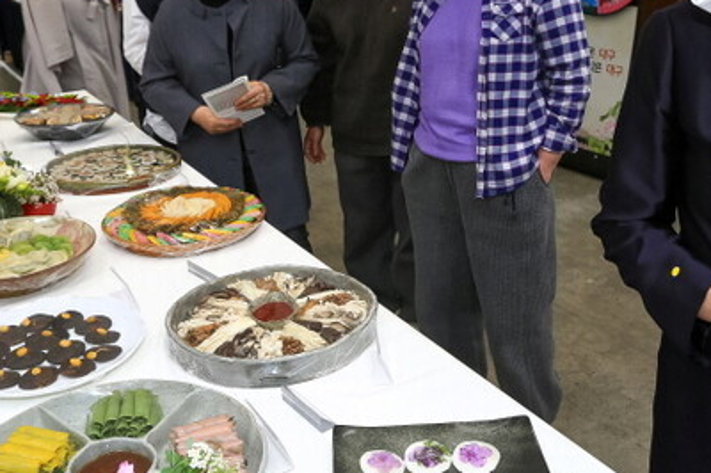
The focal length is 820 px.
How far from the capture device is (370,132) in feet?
9.18

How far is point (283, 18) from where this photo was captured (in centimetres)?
263

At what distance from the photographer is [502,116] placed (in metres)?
2.04

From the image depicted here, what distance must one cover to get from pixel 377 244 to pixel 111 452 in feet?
6.71

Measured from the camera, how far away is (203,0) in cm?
257

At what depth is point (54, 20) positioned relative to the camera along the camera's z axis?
3.68m

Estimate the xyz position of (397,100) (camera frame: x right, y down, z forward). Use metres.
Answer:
(0.12, -0.39, 2.34)

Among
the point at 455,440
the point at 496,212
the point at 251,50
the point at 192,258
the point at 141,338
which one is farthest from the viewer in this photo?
the point at 251,50

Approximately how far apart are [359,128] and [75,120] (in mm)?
948

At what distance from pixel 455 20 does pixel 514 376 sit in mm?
994

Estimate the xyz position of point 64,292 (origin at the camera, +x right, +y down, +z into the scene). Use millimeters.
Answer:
(-590, 109, 1711)

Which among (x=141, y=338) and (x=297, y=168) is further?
(x=297, y=168)

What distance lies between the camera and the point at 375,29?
2.67 m

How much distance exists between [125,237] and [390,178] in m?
1.26

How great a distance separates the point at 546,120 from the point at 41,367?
4.37ft

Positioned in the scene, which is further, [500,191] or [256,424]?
[500,191]

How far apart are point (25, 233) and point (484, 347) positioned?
64.0 inches

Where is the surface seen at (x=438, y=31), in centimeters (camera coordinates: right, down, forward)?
(22, -55, 216)

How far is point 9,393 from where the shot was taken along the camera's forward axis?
131 cm

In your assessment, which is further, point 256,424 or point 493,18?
point 493,18

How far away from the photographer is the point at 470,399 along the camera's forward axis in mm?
1269

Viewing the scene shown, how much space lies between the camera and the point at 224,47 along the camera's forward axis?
2557 mm

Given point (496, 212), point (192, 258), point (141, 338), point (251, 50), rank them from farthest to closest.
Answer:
point (251, 50) → point (496, 212) → point (192, 258) → point (141, 338)
